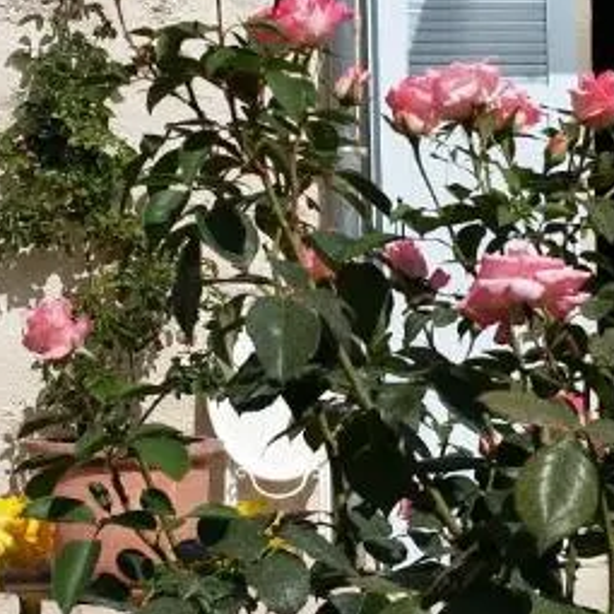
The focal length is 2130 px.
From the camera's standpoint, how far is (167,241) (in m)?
1.85

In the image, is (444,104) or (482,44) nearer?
(444,104)

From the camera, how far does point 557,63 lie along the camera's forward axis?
6.77m

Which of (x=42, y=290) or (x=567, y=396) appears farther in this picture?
(x=42, y=290)

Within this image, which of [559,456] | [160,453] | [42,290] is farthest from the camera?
[42,290]

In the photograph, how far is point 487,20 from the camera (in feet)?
21.9

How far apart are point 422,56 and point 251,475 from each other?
1404 millimetres

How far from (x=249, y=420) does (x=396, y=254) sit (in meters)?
4.62

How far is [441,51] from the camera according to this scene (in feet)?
21.9

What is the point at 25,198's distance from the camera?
6469 millimetres

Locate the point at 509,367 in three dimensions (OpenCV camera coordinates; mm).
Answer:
(174, 52, 1821)

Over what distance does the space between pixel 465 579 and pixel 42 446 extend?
469 centimetres

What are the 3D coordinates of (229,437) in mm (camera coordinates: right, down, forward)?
(-229, 388, 6378)

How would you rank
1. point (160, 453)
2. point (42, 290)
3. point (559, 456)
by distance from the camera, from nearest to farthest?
point (559, 456), point (160, 453), point (42, 290)

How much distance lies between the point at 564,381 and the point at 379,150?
4651 millimetres

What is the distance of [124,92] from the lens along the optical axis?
6.60m

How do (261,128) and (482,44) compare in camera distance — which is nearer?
(261,128)

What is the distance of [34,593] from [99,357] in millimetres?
4394

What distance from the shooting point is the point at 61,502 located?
1.79 metres

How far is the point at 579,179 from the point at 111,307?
434cm

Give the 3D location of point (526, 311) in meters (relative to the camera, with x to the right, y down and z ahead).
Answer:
(0.16, 0.00, 1.58)

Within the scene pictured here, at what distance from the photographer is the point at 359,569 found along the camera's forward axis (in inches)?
76.3

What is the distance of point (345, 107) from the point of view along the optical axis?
2020mm
